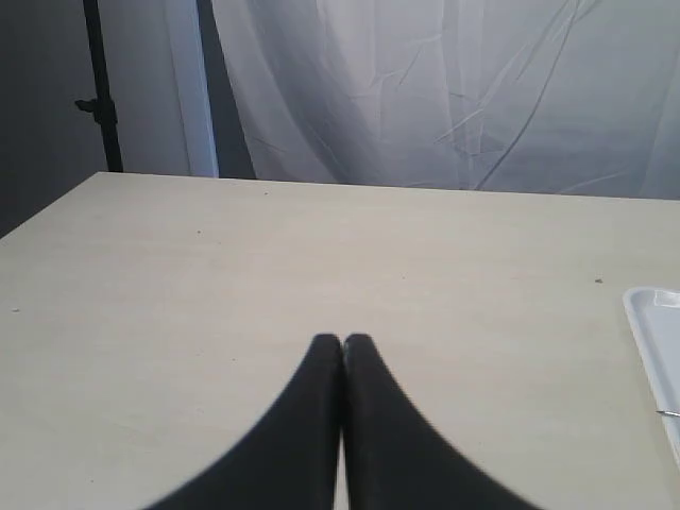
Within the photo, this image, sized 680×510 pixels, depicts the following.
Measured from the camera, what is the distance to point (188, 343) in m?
0.419

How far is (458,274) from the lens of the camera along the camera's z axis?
20.04 inches

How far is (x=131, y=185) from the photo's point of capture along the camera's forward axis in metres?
0.697

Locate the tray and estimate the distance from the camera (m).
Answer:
(653, 319), 0.447 m

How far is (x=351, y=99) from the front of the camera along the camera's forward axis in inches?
32.59

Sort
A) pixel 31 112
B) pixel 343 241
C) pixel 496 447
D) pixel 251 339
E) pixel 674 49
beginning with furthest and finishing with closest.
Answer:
pixel 31 112
pixel 674 49
pixel 343 241
pixel 251 339
pixel 496 447

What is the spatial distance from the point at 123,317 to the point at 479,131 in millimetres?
577

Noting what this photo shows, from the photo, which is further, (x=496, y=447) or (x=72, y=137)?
(x=72, y=137)

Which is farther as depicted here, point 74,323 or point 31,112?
point 31,112

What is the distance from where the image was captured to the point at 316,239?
1.866 feet

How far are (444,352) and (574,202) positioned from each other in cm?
35.1

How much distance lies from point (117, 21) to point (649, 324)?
0.980 m

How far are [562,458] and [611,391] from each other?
79 millimetres

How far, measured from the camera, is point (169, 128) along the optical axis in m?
1.080

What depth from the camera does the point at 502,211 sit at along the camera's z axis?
0.633 metres

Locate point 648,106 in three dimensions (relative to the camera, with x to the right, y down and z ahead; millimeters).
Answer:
(435, -175, 742)

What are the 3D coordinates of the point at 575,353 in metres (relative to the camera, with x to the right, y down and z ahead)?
(0.185, 0.095, 0.412)

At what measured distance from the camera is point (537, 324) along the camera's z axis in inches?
17.46
